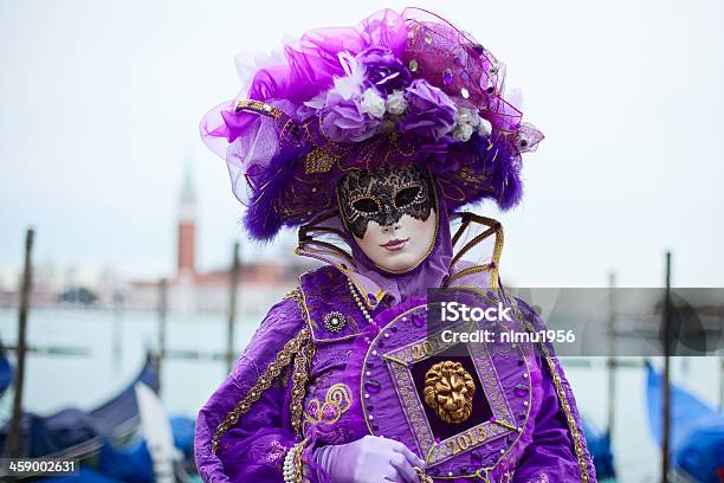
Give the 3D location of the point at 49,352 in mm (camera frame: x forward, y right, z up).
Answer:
(19547, -7308, -2583)

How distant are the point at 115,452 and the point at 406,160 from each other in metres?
5.46

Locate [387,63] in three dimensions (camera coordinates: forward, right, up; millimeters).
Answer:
(1428, 43, 304)

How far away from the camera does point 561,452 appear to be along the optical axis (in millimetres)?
1447

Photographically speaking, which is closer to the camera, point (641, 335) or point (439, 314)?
point (439, 314)

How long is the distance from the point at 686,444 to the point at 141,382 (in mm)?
4945

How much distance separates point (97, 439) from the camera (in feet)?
20.8

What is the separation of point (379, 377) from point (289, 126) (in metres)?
0.47

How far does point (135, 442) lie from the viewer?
768 centimetres

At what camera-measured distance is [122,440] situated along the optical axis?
7523 mm

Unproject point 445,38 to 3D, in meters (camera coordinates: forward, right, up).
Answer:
(1.47, 0.15, 0.36)

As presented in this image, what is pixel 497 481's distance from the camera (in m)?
1.40

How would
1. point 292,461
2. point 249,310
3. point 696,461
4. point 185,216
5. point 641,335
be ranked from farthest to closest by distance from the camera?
1. point 185,216
2. point 249,310
3. point 696,461
4. point 641,335
5. point 292,461

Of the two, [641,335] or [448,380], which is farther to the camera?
[641,335]

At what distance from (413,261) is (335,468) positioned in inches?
15.9

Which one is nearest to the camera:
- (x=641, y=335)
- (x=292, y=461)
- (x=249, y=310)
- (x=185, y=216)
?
(x=292, y=461)

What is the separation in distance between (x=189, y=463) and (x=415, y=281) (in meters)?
6.34

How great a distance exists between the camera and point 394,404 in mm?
1429

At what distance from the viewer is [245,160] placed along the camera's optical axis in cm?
153

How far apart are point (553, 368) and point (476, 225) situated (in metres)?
0.33

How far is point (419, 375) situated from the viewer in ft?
4.74

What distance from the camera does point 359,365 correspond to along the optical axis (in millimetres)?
1461

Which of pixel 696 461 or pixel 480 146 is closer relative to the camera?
pixel 480 146
